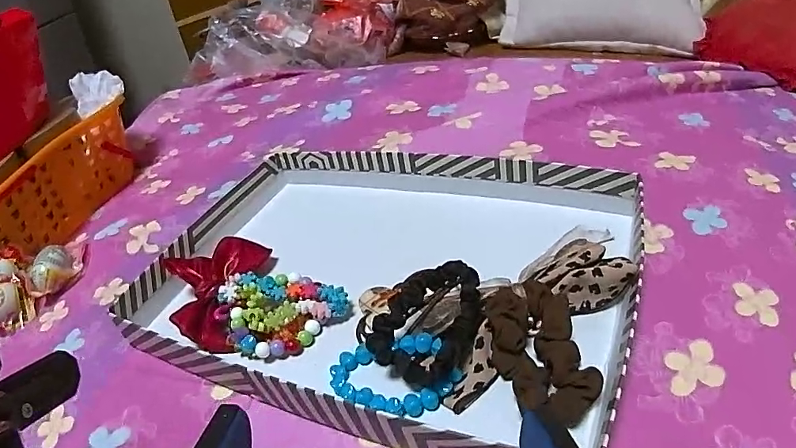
Suppose the arm on whichever side of the frame is closer handles the red bow. Is that the right-side arm?
=> No.
If the red bow rolls and bumps the brown scrunchie located at (x=512, y=314), does the brown scrunchie located at (x=512, y=314) get pushed right or left as the camera sees it?
=> Right.
Which fits the blank to make this false, closer to or farther from: 'the brown scrunchie located at (x=512, y=314) is ___ the camera than the red bow'?
=> Farther from.
